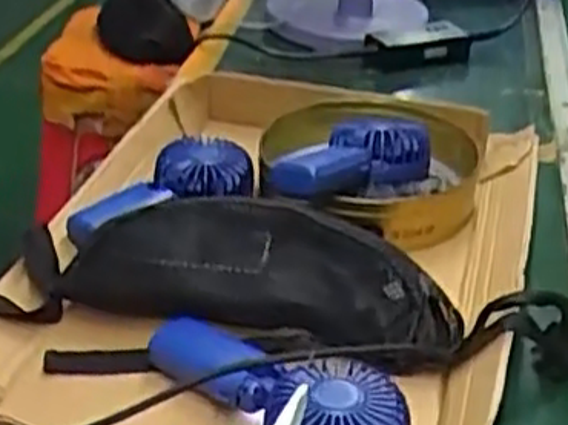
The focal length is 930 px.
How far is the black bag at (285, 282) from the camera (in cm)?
65.8
